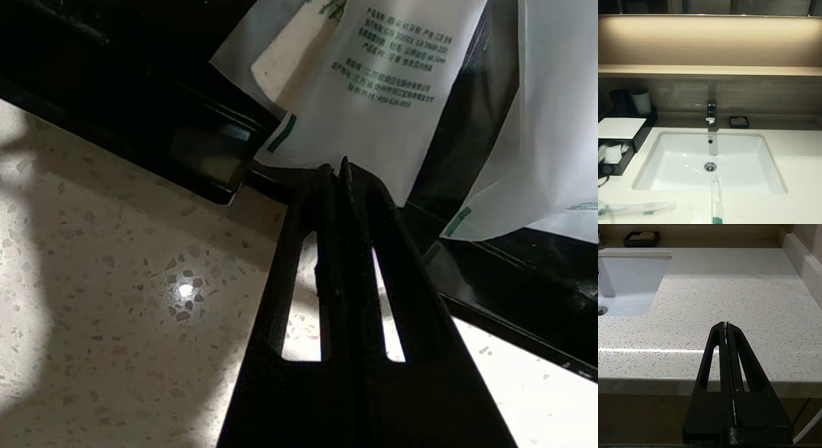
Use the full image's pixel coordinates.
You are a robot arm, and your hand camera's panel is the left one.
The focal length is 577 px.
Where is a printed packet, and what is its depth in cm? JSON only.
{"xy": [388, 38], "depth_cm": 11.7}
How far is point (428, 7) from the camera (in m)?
0.11
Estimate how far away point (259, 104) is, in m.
0.15
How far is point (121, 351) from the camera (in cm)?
20.4
